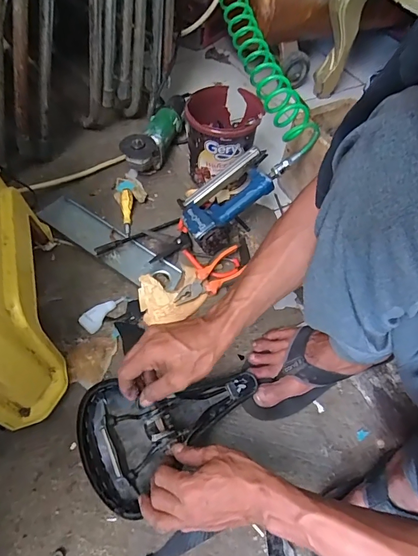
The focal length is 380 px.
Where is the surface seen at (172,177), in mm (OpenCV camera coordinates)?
(-80, -220, 840)

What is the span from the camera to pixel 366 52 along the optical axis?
4.085 feet

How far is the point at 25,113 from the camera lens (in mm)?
728

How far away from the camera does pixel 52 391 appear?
0.54 metres

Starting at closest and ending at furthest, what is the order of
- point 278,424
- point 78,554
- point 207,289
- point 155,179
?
1. point 78,554
2. point 278,424
3. point 207,289
4. point 155,179

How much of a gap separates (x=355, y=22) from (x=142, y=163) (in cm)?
59.9

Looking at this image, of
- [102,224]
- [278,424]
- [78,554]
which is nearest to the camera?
[78,554]

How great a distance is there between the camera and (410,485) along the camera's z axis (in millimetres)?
472

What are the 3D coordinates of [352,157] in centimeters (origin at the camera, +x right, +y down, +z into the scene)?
(10.0, -8.4, 26.8)

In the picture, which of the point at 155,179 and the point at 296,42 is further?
the point at 296,42

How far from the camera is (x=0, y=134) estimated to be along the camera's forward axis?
70.5 cm

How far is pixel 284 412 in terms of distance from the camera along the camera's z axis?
56.8cm

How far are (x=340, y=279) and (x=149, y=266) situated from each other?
16.07 inches

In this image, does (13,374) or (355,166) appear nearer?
(355,166)

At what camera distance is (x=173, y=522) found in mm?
415

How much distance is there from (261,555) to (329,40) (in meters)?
1.26

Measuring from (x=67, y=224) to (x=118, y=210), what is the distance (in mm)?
99

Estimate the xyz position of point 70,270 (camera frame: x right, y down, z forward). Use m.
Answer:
(-0.247, -0.014, 0.683)

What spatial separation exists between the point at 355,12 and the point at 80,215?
2.490ft

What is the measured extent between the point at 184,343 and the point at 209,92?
1.782ft

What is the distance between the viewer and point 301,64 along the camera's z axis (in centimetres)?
99.6

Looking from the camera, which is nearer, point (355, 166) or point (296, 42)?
point (355, 166)

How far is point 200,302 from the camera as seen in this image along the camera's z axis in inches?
25.99
